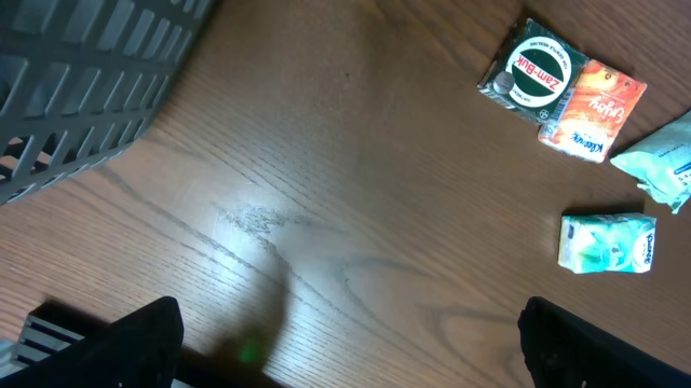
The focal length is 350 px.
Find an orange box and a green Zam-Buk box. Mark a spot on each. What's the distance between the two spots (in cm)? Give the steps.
Orange box: pixel (579, 130), depth ≈ 29.5 cm
Green Zam-Buk box: pixel (533, 71), depth ≈ 28.8 cm
Difference in the image plane ≈ 6.4 cm
Depth difference = 29.5 − 28.8 = 0.7 cm
Total distance = √(difference in the image plane² + depth difference²) = √(6.4² + 0.7²) = 6.4 cm
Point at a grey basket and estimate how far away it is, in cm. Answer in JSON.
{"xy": [92, 52], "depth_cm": 16.4}
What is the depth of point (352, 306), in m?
0.357
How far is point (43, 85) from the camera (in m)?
0.147
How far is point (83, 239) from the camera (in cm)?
33.2
